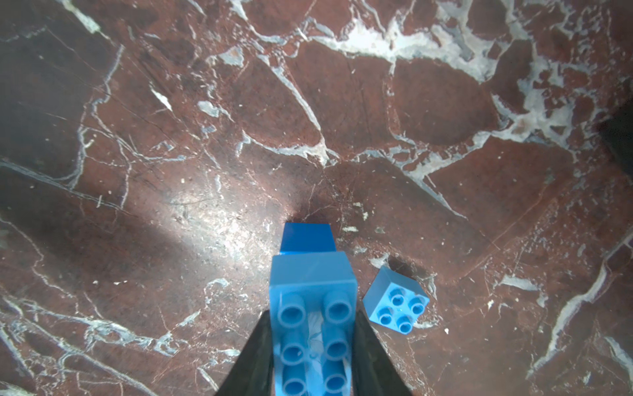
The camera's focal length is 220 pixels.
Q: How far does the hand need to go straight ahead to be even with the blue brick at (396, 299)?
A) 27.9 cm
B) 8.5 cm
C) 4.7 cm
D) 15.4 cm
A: C
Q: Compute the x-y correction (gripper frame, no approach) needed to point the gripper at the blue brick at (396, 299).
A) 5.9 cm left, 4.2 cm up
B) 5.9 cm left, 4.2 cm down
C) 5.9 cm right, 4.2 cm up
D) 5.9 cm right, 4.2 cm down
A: D
